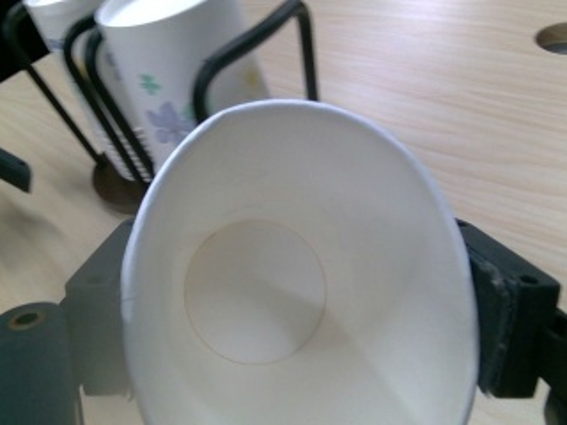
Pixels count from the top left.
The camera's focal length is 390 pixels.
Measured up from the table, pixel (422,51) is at 0mm.
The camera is 187mm above the table.
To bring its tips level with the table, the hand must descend 97mm.
